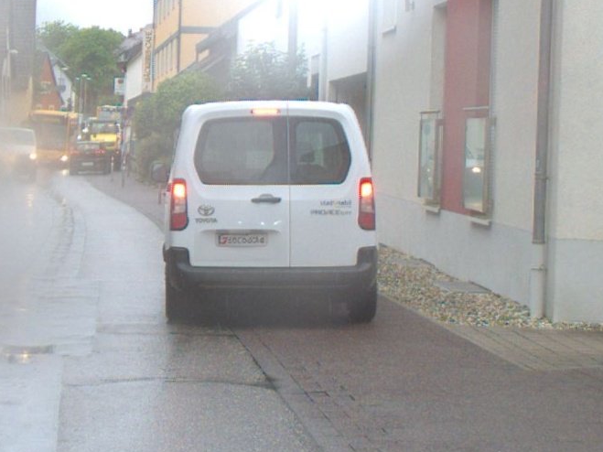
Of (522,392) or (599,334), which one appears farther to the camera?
(599,334)

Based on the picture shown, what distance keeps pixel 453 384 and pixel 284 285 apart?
9.83ft

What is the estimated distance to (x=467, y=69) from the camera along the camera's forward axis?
678 inches

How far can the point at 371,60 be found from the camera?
23.5m

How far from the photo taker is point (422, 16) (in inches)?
785

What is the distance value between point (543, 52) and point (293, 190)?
11.1 ft

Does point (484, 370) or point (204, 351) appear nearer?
point (484, 370)

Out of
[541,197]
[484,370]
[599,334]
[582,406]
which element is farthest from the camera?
[541,197]

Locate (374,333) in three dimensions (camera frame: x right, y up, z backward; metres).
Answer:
(0.56, -0.79, -11.77)

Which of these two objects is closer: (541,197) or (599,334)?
(599,334)

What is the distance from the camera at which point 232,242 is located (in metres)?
12.1

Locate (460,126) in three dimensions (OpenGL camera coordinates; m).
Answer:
(1.83, 1.11, -17.56)

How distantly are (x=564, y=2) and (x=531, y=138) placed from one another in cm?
152

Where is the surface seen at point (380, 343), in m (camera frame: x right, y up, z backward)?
(0.57, -0.83, -11.26)

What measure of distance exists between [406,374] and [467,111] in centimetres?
787

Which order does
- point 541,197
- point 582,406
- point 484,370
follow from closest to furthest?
point 582,406 → point 484,370 → point 541,197

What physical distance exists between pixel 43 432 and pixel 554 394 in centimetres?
320

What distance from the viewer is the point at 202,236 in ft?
39.3

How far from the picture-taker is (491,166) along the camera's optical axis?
1545 centimetres

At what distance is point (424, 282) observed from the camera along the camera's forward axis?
16.8 meters

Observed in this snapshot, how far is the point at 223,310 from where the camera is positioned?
39.3 feet

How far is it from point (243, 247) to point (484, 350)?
2.12 meters

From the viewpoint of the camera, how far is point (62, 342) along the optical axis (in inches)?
450
